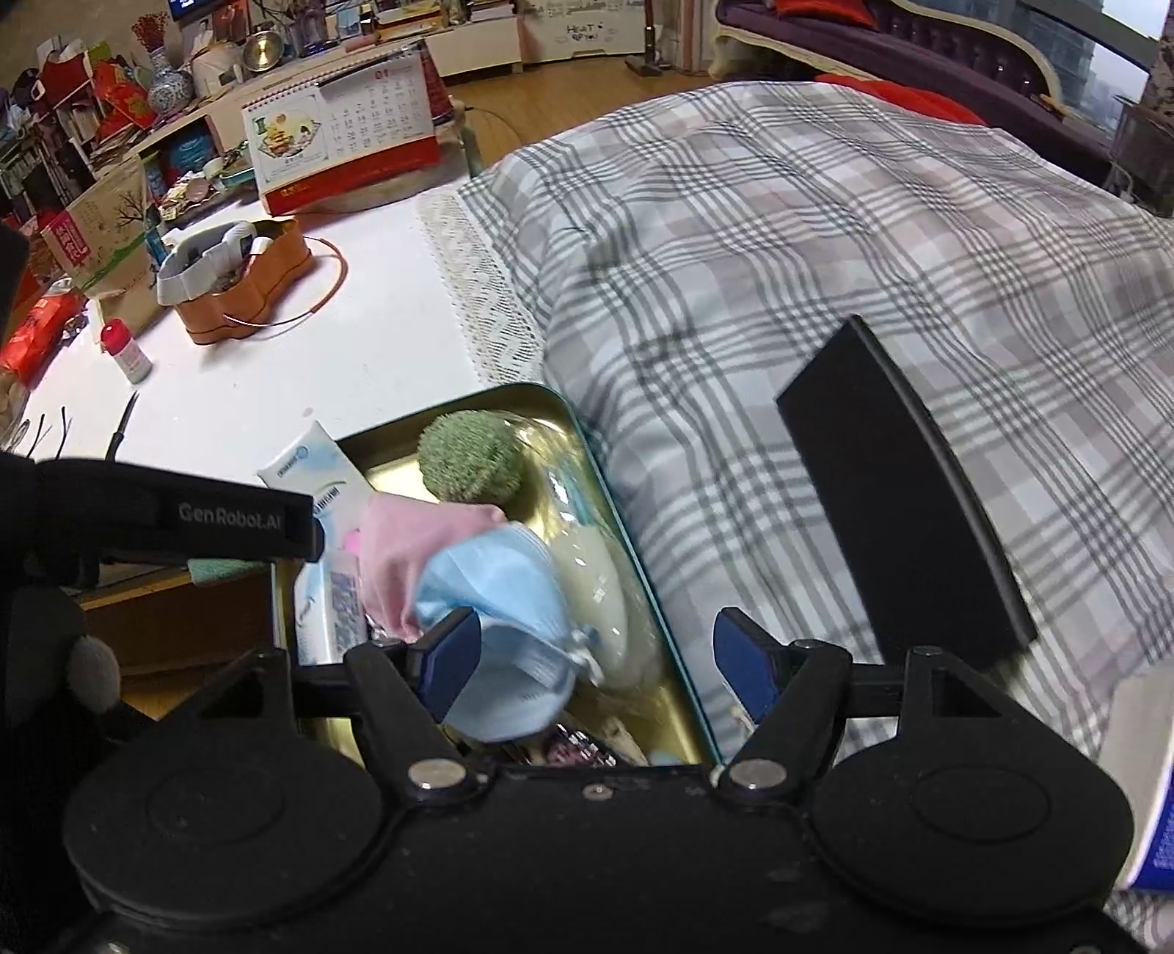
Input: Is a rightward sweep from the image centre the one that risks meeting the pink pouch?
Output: No
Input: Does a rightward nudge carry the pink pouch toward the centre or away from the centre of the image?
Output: Toward the centre
